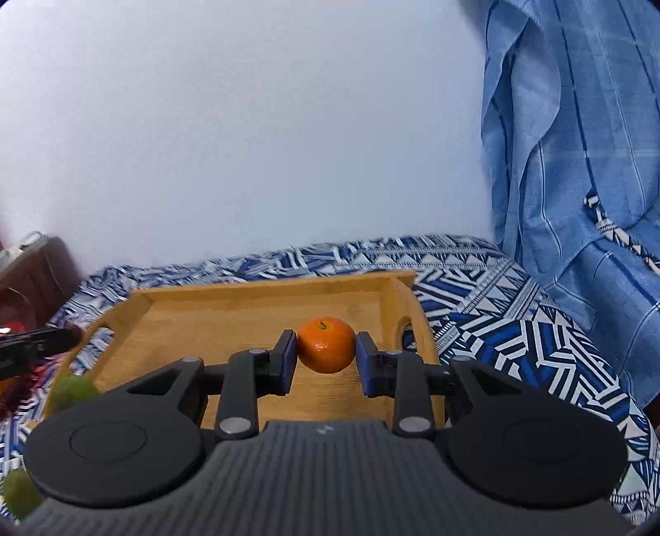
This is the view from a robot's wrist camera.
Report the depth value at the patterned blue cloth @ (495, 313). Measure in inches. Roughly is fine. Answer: 11 in.
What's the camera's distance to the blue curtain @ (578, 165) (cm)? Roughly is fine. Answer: 34 cm.
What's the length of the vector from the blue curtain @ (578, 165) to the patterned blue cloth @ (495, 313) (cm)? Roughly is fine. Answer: 30 cm.
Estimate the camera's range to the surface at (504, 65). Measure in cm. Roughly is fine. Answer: 32 cm.
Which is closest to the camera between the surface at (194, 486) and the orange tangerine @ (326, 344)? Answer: The surface at (194, 486).
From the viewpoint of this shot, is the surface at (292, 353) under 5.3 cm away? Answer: No.
